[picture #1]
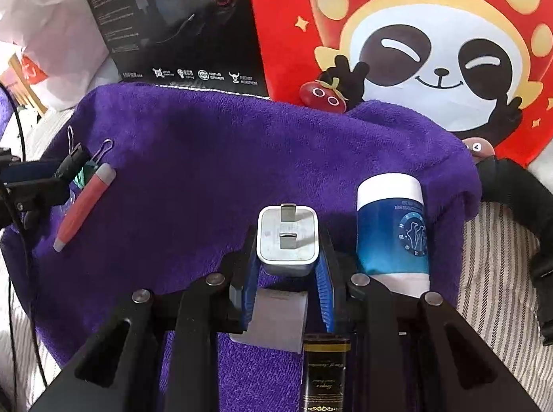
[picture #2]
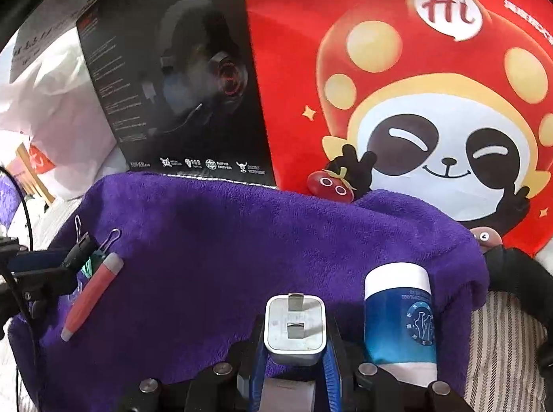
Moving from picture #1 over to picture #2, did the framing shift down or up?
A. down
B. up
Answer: B
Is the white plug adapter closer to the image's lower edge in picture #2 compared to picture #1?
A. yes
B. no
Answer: A
